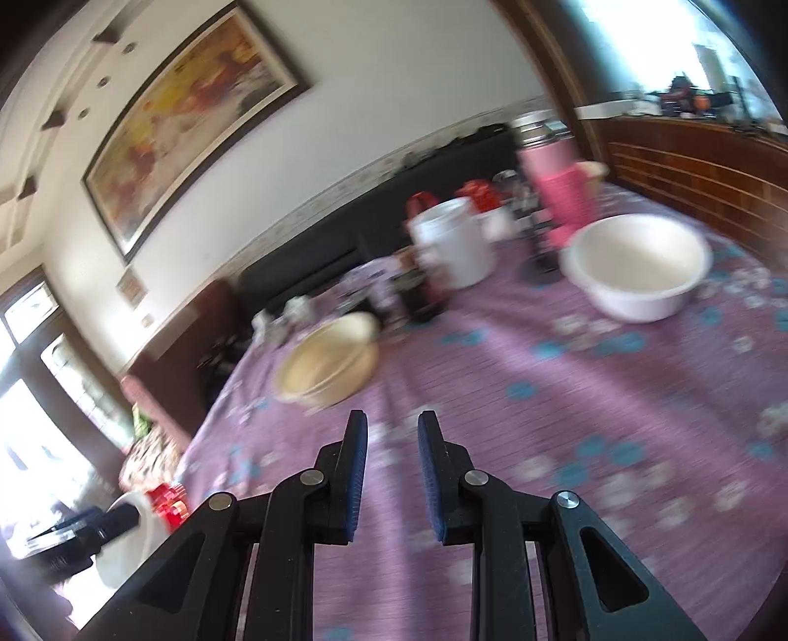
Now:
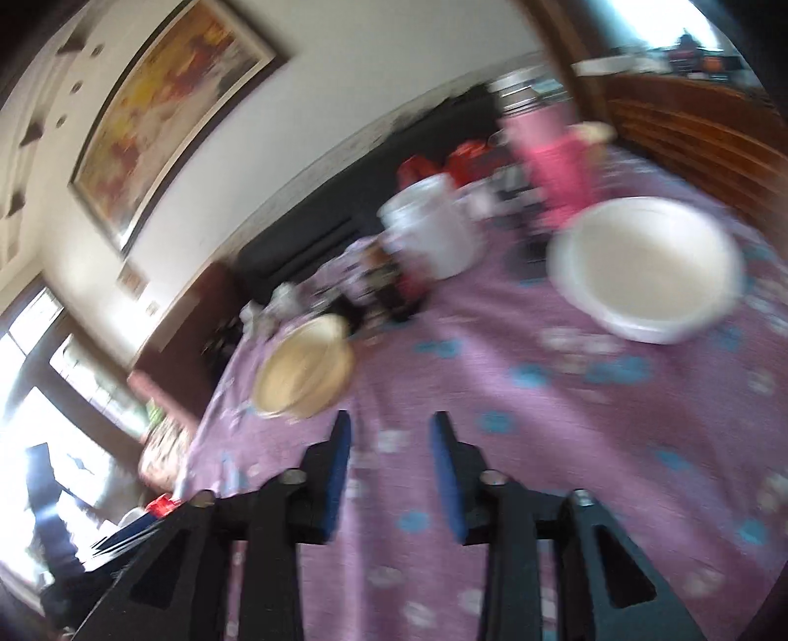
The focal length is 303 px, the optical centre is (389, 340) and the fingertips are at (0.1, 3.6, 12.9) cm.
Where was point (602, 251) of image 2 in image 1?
[600, 256]
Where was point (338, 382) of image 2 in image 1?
[365, 372]
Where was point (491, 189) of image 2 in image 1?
[508, 209]
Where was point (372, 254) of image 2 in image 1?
[400, 259]
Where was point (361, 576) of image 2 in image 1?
[400, 541]
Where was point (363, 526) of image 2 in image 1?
[399, 492]
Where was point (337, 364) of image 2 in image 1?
[363, 357]
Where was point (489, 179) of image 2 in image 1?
[500, 208]
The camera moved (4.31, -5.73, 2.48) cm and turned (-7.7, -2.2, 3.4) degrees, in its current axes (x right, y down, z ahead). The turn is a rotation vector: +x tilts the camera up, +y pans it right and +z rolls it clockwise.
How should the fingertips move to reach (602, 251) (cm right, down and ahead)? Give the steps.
Match in image 1: (600, 256)
Lens distortion: too large to triangulate
Depth by eye ≈ 20.8 cm
Right of the camera ≈ 18.6 cm
Down from the camera ≈ -7.7 cm
Offset = (right, down, depth) - fingertips = (18.6, -7.7, 20.8) - (0.1, 3.6, 12.9) = (18.5, -11.3, 7.9) cm
Between the fingers? no
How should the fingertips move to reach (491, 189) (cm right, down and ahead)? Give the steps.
Match in image 1: (508, 209)
Lens distortion: too large to triangulate
Depth by eye ≈ 26.2 cm
Right of the camera ≈ 10.2 cm
Down from the camera ≈ -15.0 cm
Offset = (right, down, depth) - fingertips = (10.2, -15.0, 26.2) - (0.1, 3.6, 12.9) = (10.1, -18.6, 13.3) cm
Between the fingers? no
